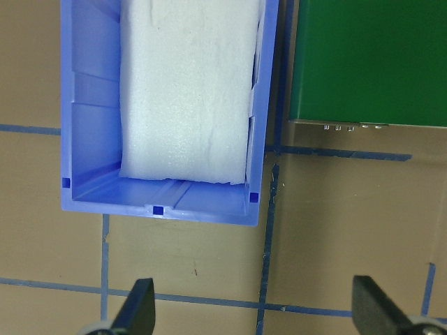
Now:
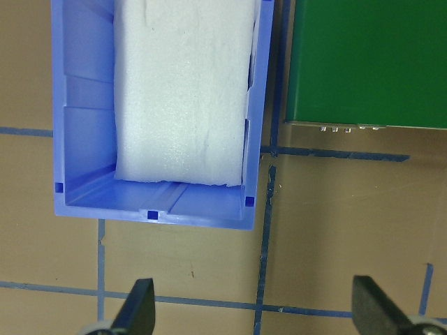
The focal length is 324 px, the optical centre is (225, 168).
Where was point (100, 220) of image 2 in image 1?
[105, 217]
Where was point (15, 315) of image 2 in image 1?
[19, 312]
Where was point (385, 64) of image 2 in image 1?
[387, 63]
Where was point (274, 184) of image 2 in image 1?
[277, 183]
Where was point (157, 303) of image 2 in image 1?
[159, 301]
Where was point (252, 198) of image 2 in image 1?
[256, 194]
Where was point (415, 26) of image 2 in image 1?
[418, 26]
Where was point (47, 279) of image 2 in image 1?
[51, 276]
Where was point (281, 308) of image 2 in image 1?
[283, 307]
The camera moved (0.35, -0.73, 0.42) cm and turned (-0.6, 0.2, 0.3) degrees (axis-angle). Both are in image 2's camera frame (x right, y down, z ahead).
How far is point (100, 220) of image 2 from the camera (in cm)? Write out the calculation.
Same point in image 1: (105, 217)
Lens distortion: small
Corrected for the turn = (105, 217) rotated by (0.6, -0.2, -0.3) degrees = (104, 214)
Parallax in y = 214 − 220 = -6 px, too small to triangulate
Depth ≈ 47.2 cm
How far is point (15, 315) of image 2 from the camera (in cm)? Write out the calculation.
Same point in image 1: (19, 312)
Lens distortion: small
Corrected for the turn = (19, 312) rotated by (0.6, -0.2, -0.3) degrees = (19, 309)
Parallax in y = 309 − 315 = -6 px, too small to triangulate
Depth ≈ 50.4 cm
